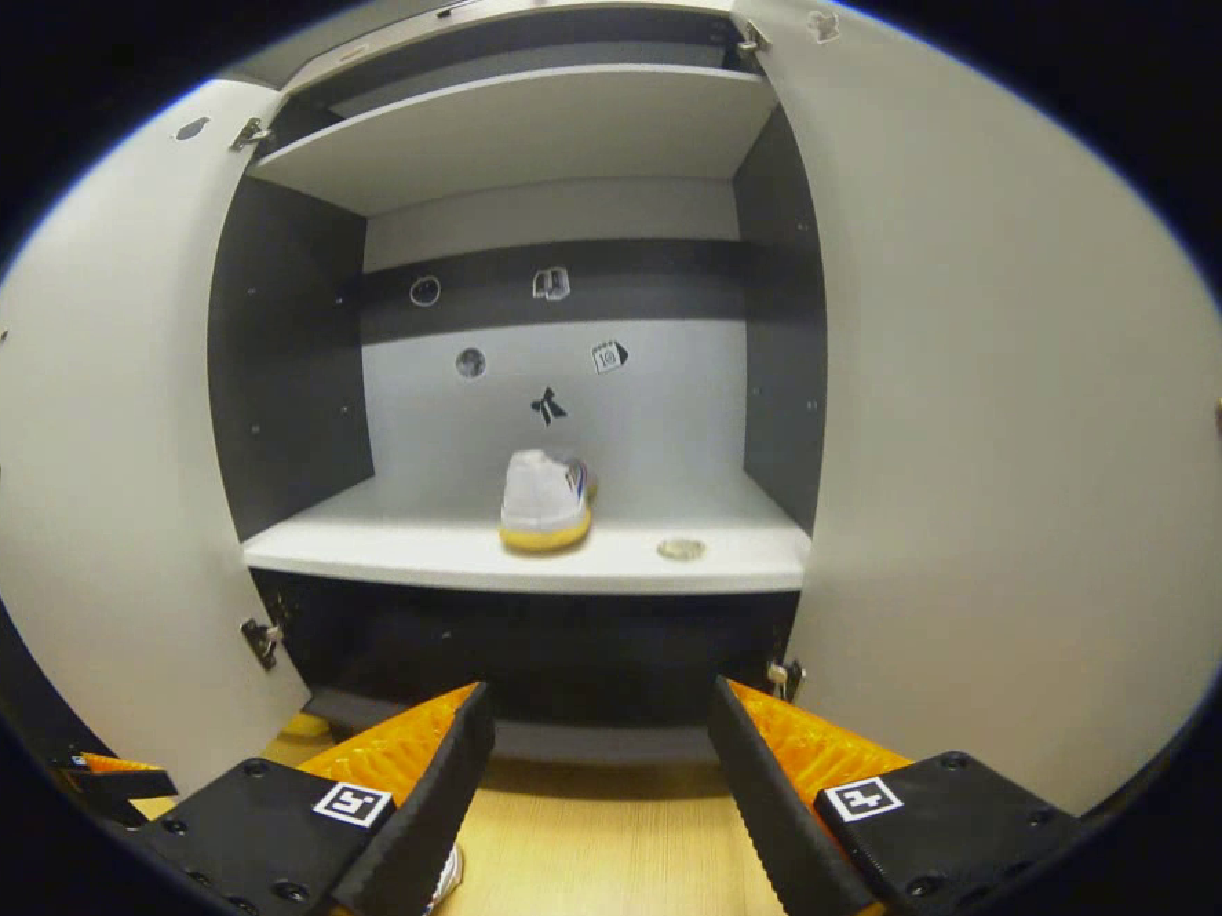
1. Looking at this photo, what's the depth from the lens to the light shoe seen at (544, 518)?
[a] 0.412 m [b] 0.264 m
b
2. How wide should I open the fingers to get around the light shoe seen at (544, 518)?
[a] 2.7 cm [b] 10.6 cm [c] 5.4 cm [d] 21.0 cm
c
